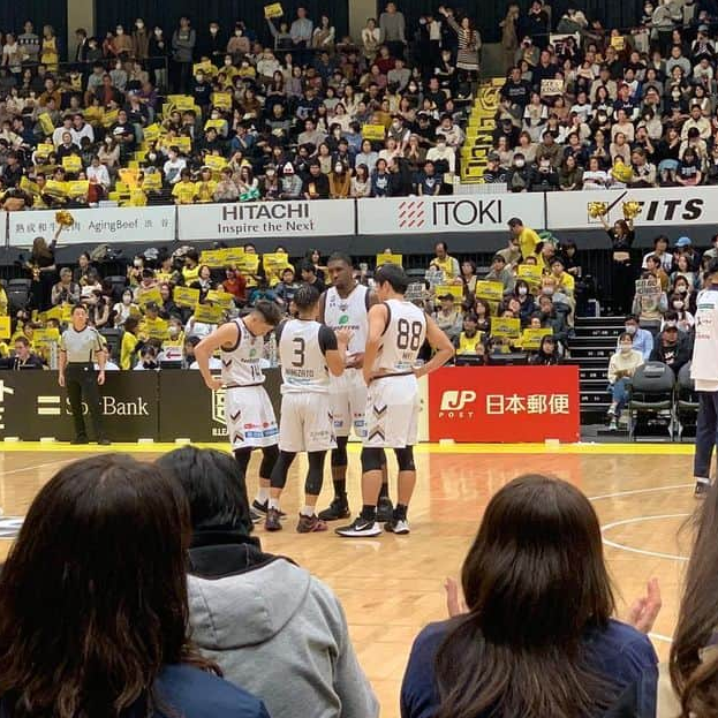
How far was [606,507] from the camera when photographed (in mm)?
11041

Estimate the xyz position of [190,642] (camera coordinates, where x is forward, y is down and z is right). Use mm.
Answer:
(2480, 485, -289)

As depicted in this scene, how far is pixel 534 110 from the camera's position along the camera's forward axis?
24.1m

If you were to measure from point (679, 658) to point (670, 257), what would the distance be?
17767mm

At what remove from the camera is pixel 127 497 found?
2370 mm

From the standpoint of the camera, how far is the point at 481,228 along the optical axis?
21.3 meters

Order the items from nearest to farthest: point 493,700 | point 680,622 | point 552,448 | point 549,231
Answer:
point 680,622 < point 493,700 < point 552,448 < point 549,231

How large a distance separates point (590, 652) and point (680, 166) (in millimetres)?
18926

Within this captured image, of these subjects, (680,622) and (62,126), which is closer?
(680,622)

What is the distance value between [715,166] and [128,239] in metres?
8.92

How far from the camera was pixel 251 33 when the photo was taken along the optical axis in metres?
28.7

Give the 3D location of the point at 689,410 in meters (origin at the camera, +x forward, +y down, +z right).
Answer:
(16.50, 0.57, 3.71)

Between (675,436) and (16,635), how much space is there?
1477 centimetres

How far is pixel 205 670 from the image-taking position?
7.92ft

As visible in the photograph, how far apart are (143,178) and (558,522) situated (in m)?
21.8

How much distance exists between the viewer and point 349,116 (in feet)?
82.5

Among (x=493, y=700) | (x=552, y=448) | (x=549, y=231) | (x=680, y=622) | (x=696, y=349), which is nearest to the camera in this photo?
(x=680, y=622)

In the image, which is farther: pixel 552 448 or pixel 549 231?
pixel 549 231

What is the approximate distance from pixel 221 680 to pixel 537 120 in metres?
22.2

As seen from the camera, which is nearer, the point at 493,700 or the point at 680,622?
the point at 680,622

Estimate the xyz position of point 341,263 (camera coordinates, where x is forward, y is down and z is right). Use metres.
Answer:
(10.32, -0.69, -0.12)

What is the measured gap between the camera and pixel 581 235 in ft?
69.2

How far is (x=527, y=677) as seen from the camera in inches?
111
